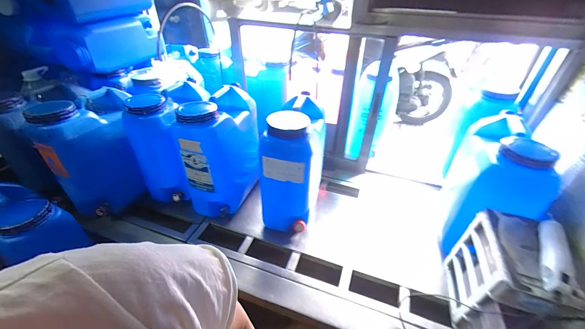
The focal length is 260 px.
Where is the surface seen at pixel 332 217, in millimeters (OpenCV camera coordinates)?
(153, 204, 1003)

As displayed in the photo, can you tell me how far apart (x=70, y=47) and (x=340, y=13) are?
1787 mm

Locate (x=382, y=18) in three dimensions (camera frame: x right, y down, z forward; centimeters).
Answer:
(30.7, -49.7, 88.5)

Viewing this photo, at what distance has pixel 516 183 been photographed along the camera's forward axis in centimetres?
67.4

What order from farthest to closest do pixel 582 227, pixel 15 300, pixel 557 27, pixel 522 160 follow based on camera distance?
pixel 557 27, pixel 522 160, pixel 582 227, pixel 15 300

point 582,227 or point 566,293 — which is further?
point 582,227

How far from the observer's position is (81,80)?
102.0 cm

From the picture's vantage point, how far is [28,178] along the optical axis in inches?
33.87

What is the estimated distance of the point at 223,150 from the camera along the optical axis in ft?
2.719

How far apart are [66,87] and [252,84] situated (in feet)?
2.480

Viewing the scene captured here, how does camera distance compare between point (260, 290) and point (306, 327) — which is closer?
point (260, 290)

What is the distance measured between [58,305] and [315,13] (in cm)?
212.1

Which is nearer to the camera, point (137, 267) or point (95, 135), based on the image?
point (137, 267)

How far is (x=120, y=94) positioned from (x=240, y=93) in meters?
0.404

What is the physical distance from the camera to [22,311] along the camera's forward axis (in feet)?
0.442

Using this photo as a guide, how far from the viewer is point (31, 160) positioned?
0.815m

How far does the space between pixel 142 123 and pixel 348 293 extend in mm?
808

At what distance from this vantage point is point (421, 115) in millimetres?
2340

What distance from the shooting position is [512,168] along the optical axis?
66.7 cm

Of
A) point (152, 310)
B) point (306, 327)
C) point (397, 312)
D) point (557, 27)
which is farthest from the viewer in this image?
point (306, 327)

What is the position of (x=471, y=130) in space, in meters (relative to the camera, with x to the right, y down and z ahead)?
(0.602, -0.113, 0.871)

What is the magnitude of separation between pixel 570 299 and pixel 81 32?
4.724 ft

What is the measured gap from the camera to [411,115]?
232.3cm
